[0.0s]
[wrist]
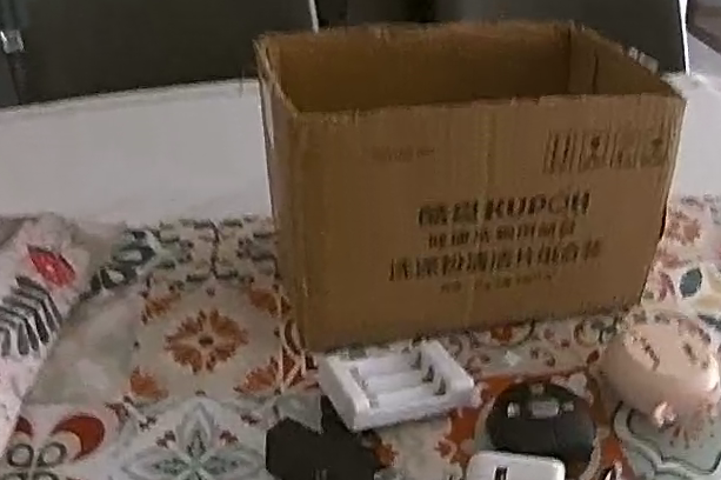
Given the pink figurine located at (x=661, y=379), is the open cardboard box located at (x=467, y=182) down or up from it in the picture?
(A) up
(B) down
A
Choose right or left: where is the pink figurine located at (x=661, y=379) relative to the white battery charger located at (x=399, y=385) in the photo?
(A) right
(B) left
A
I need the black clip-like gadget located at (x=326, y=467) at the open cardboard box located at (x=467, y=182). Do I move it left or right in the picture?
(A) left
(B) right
B
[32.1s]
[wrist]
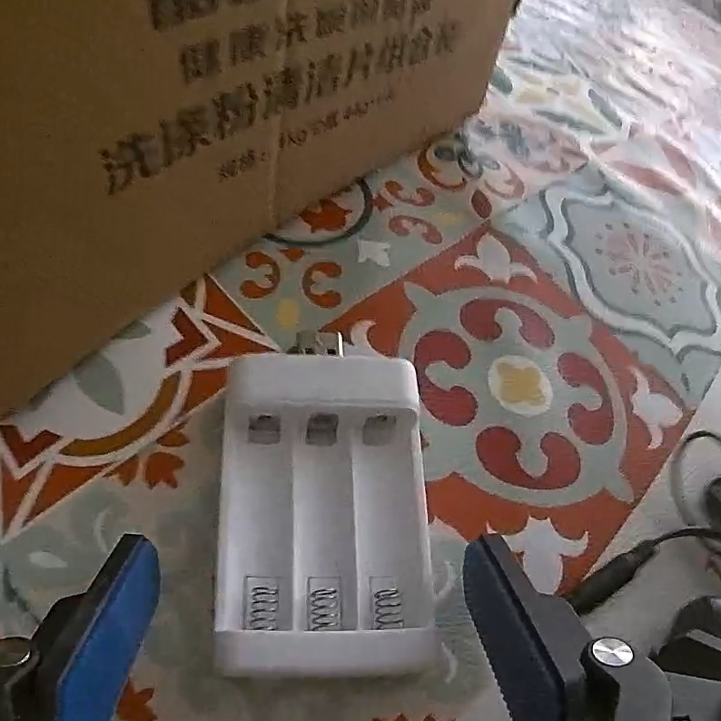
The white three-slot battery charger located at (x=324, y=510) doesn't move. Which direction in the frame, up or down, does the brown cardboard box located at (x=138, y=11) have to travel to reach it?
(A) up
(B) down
B
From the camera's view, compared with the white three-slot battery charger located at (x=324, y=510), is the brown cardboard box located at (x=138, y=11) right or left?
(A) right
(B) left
B
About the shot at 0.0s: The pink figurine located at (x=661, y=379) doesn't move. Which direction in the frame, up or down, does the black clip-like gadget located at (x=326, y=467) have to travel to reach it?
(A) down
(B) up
B
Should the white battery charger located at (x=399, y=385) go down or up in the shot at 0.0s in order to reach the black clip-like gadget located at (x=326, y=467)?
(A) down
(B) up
A
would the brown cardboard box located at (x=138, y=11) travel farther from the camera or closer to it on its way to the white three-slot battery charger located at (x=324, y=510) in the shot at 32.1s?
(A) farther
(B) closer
A
